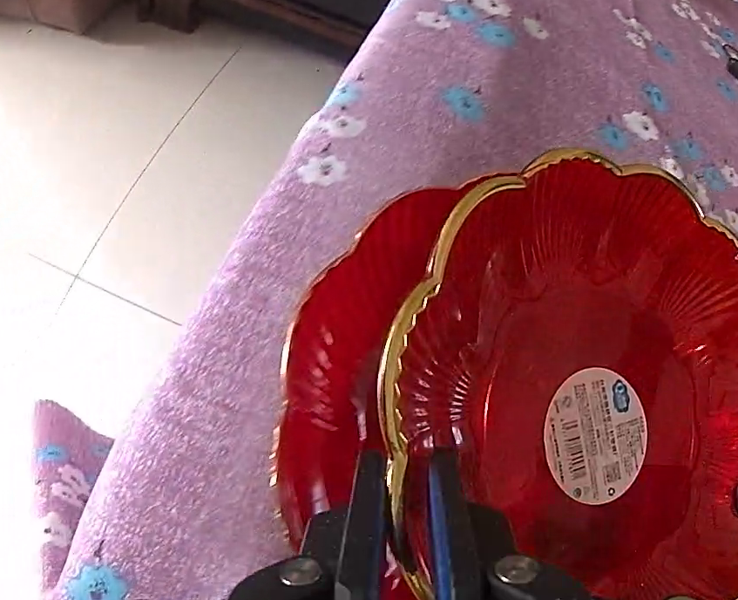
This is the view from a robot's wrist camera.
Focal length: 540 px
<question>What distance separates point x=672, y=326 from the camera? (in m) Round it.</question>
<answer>The depth is 0.18 m.</answer>
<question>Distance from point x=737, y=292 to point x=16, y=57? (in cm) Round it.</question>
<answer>Roughly 154 cm in a straight line.</answer>
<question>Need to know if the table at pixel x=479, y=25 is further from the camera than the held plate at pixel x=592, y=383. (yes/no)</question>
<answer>yes</answer>
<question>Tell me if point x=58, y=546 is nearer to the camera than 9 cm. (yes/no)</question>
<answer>no</answer>
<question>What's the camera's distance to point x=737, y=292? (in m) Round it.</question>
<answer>That's 0.17 m.</answer>
